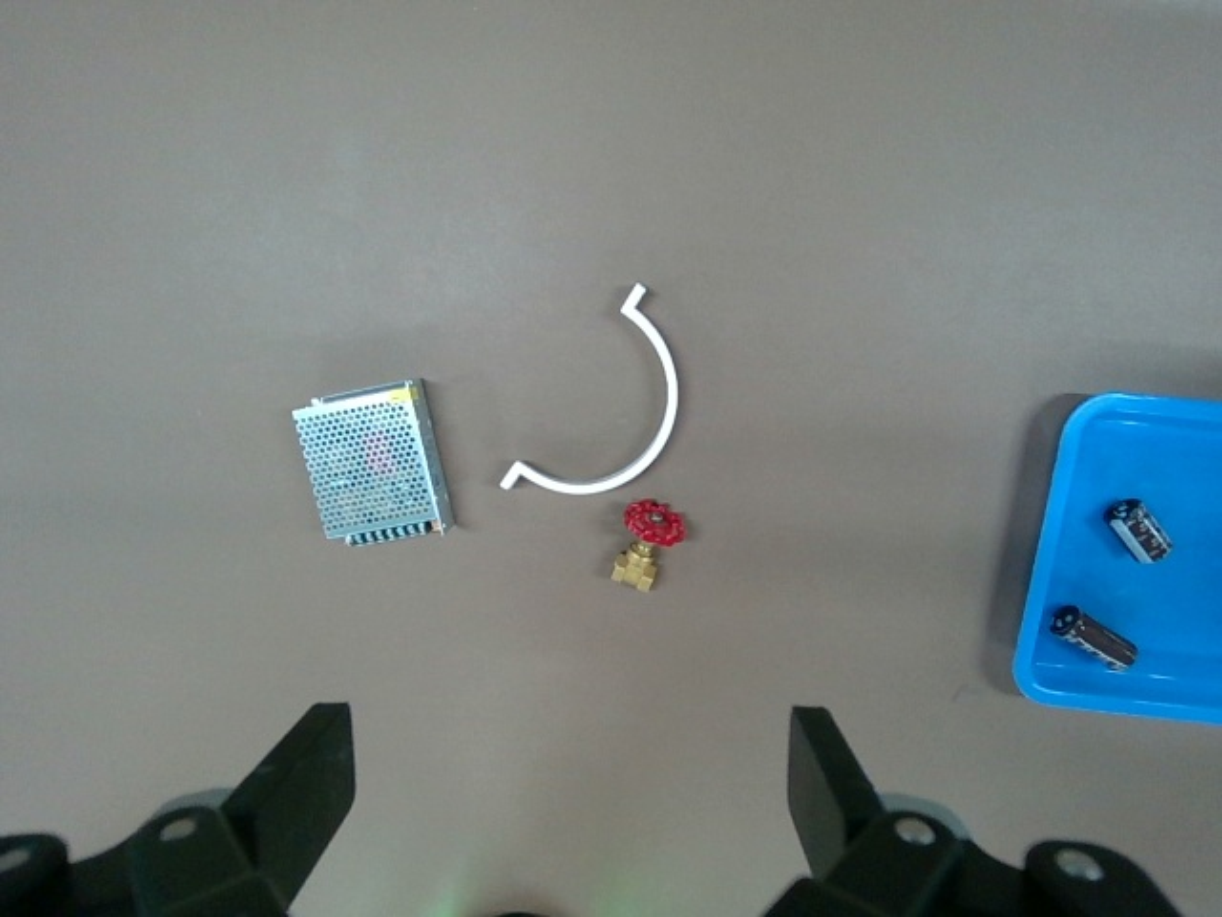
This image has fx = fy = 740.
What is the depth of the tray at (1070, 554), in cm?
61.5
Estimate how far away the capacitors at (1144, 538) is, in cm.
55.2
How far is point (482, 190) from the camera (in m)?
0.589
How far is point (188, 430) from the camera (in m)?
0.636
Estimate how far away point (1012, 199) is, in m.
0.572
